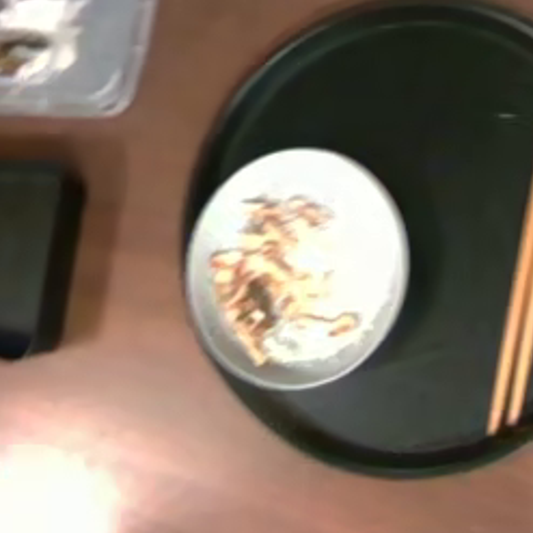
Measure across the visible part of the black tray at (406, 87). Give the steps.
True size ≈ 35.6 cm
Edge pixels: (358, 7), (485, 460)
Size in pixels = √((485 − 358)² + (460 − 7)²) = 470 px
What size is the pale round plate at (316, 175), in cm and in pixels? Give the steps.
True size ≈ 18.6 cm
Edge pixels: (296, 149), (296, 387)
Size in pixels = 387 − 149 = 238 px
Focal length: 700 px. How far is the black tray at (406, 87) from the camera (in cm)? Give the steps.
Distance = focal length × true size ÷ size in pixels = 700 × 35.6 ÷ 470 = 53.0 cm
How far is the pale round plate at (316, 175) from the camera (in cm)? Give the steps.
Distance = focal length × true size ÷ size in pixels = 700 × 18.6 ÷ 238 = 54.7 cm
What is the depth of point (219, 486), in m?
0.557
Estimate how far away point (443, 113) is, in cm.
54.6
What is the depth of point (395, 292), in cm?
51.2
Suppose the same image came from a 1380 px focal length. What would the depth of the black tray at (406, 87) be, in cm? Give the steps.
Distance = focal length × true size ÷ size in pixels = 1380 × 35.6 ÷ 470 = 104.5 cm
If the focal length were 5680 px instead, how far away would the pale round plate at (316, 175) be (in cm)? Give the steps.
Distance = focal length × true size ÷ size in pixels = 5680 × 18.6 ÷ 238 = 443.9 cm
